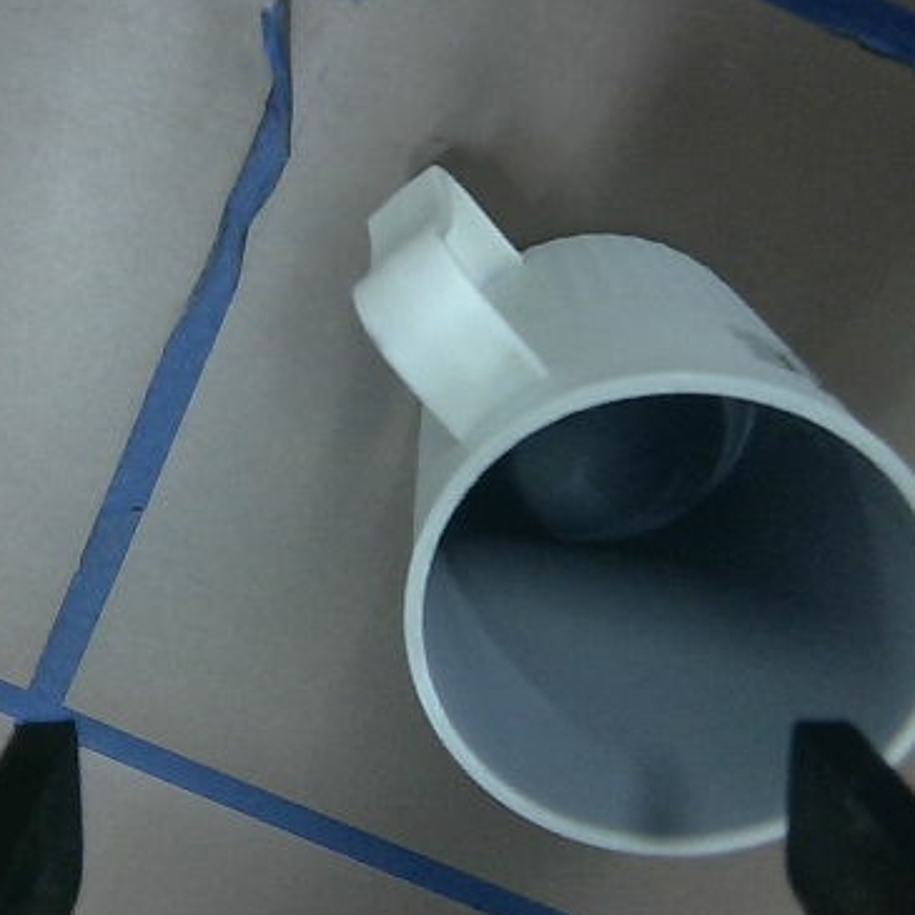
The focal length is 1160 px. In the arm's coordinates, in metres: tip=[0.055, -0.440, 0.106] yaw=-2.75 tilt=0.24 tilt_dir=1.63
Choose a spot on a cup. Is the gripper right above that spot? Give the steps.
Cup: pixel (675, 560)
Where the gripper would land: (425, 669)
Error right in the picture ≈ 0.057 m
Error up in the picture ≈ -0.028 m, ignoring height (the point only appears above the landing spot because of the viewpoint)
Picture right, in the arm's axes = (cos(yaw), sin(yaw)) = (cos(-2.75), sin(-2.75)) = (-0.924, -0.382)
Picture up, in the arm's axes = (-sin(yaw), cos(yaw)) = (0.382, -0.924)
Move = error right · picture right + error up · picture up = 0.057 · (-0.924, -0.382) + (-0.028) · (0.382, -0.924) = (-0.063, 0.004) m
Target = tip + move = (0.055, -0.440) + (-0.063, 0.004) = (-0.008, -0.436) m
Length of the move = √((-0.063)² + 0.004²) = 0.063 m
Lined up (within 0.02 m)? 0.063 ≥ 0.02, so no
